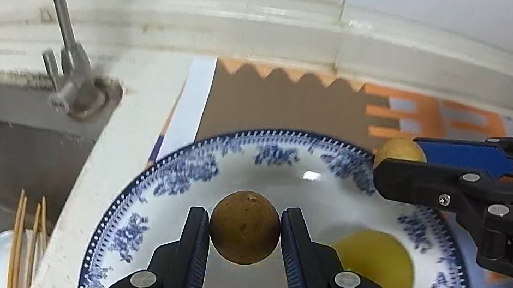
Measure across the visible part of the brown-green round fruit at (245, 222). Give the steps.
True size: about 2.6 cm
Edges: (245, 191), (245, 264)
Size in pixels = 264 - 191 = 73 px
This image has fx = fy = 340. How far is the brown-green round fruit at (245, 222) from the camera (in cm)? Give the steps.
Depth = focal length * true size / size in pixels = 340 * 2.6 / 73 = 12.1 cm
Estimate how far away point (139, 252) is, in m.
0.167
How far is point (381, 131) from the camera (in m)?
0.257
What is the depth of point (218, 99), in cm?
26.8
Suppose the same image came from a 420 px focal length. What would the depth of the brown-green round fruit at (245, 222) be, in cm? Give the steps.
Depth = focal length * true size / size in pixels = 420 * 2.6 / 73 = 15.0 cm
